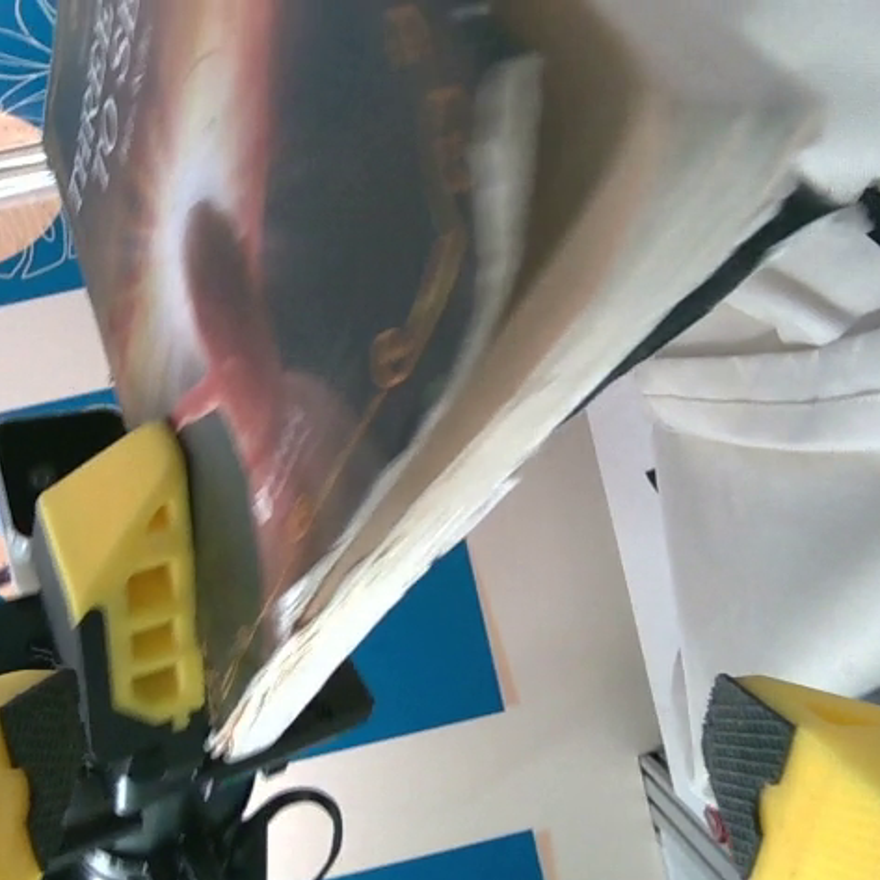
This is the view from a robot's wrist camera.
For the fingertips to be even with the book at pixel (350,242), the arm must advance 0.7 in.
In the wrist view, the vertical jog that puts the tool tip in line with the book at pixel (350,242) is 2.2 in up.
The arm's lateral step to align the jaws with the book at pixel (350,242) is 0.2 in left.
